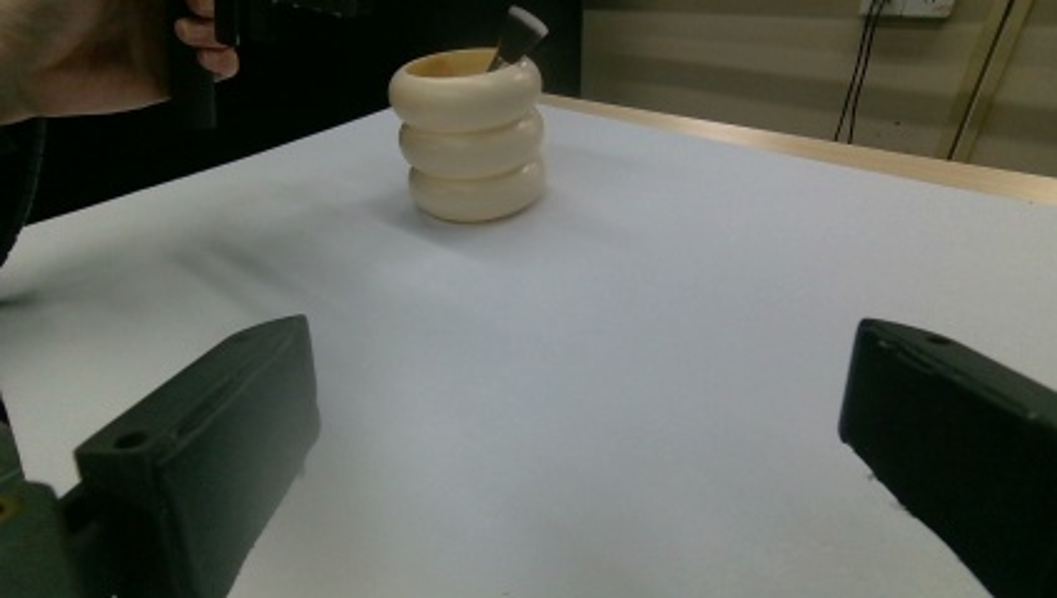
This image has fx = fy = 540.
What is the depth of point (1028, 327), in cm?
25.0
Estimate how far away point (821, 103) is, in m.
1.366
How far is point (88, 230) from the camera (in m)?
0.432
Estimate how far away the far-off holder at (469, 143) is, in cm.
36.5
